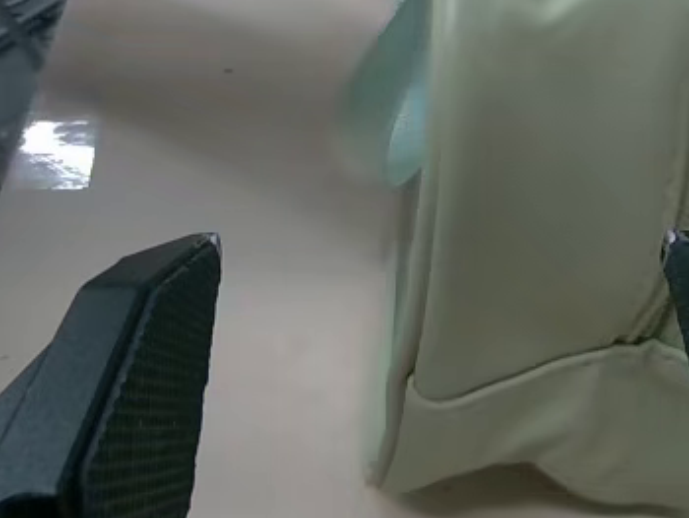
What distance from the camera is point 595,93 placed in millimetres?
110

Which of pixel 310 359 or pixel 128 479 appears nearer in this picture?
pixel 128 479

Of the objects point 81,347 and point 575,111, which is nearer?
point 81,347

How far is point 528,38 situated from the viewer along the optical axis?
0.108m

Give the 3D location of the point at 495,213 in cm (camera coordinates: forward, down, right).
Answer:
(11.8, -0.7, 2.3)

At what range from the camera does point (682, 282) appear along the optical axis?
97mm

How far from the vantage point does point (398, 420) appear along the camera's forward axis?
15.9 cm

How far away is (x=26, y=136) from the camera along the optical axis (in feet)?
0.971

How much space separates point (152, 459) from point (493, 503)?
14.2cm

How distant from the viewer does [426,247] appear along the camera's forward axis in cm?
12.4

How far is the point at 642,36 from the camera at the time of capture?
0.107 metres

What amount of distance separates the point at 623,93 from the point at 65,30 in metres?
0.285

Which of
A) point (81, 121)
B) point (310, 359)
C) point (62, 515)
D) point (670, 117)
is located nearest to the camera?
point (62, 515)

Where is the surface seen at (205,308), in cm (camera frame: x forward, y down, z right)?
(9.6, 0.6, -1.7)

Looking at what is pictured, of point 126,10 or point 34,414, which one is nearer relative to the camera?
point 34,414

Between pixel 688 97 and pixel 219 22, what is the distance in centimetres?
25.5

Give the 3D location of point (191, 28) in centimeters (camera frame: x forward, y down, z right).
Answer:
(32.6, -9.9, -6.5)

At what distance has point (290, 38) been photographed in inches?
12.54

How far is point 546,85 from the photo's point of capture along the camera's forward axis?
110mm

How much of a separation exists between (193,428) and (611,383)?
0.266 feet

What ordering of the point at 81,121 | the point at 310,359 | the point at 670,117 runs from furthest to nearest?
the point at 81,121 → the point at 310,359 → the point at 670,117

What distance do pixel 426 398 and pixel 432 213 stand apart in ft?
0.141
